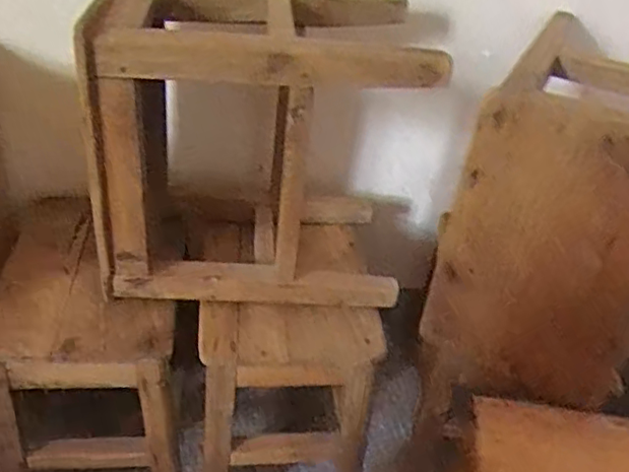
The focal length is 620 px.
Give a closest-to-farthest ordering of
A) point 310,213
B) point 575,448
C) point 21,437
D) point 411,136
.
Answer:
point 575,448 < point 21,437 < point 310,213 < point 411,136

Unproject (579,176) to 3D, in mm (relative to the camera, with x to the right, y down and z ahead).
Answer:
(244, -55, 575)

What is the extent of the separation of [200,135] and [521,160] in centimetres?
43.2

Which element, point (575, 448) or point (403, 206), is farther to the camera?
point (403, 206)

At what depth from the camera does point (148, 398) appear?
71.7cm

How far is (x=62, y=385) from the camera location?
68.9cm

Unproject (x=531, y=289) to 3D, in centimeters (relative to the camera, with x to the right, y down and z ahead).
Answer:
(23.2, 5.7, 66.9)

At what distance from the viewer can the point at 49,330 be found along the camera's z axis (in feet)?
2.23

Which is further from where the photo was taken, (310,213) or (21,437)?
(310,213)

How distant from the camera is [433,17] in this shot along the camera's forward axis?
2.752 feet

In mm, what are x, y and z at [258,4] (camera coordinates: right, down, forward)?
(-67, -280, 746)

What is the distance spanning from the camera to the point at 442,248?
70.6cm

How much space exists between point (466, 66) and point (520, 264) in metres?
0.38

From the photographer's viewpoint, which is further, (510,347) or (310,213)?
(310,213)

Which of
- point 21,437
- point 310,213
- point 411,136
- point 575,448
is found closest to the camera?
point 575,448

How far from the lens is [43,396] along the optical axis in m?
0.70

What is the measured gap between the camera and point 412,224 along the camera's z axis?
99.9cm

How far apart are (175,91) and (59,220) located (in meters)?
0.29

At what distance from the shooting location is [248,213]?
92.9 centimetres

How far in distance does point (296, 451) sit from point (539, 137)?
0.49 m

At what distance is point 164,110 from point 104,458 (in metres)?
0.43

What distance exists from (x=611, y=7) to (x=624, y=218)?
461 millimetres

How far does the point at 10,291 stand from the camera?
728 mm
